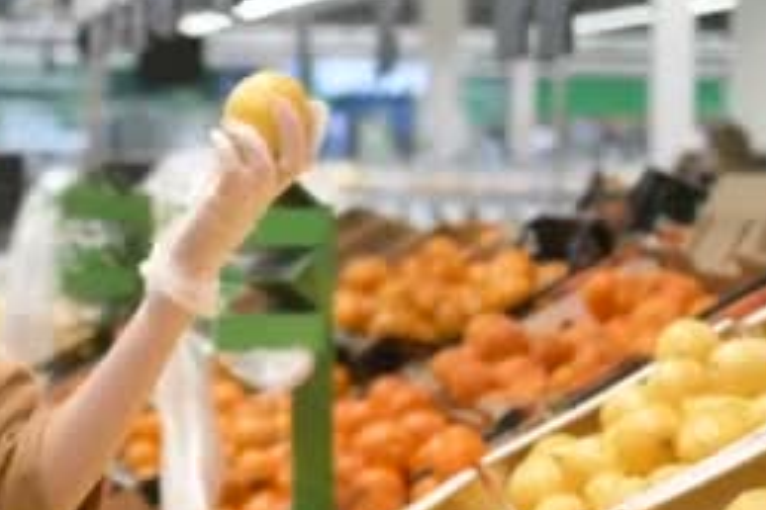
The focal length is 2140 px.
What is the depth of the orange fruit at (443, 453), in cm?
369.0
